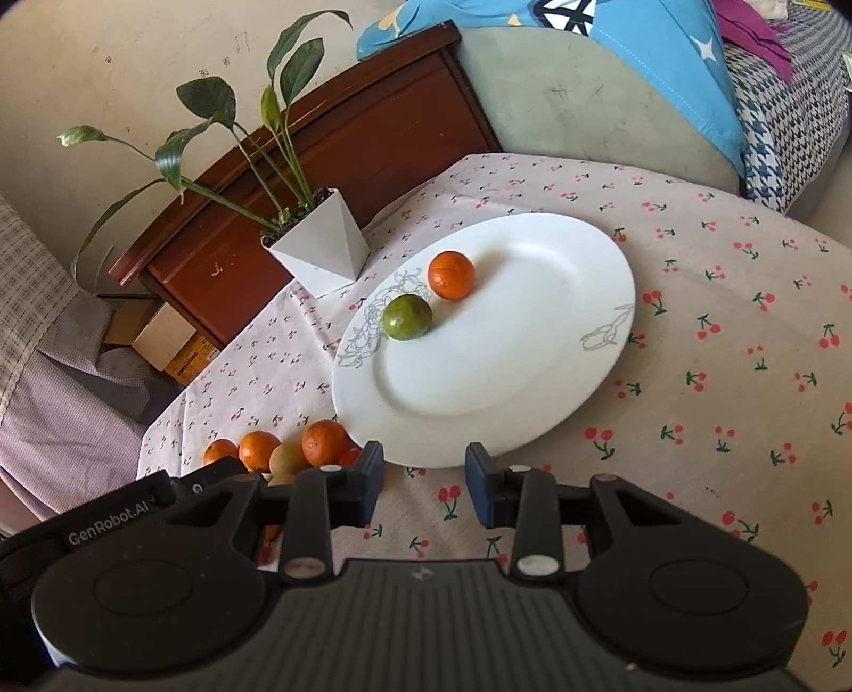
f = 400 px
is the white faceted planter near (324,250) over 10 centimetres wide nope
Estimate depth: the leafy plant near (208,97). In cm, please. Roughly 30.7 centimetres.
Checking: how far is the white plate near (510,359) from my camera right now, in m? 0.215 metres, roughly.
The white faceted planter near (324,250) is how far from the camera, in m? Its depth is about 0.357 metres.
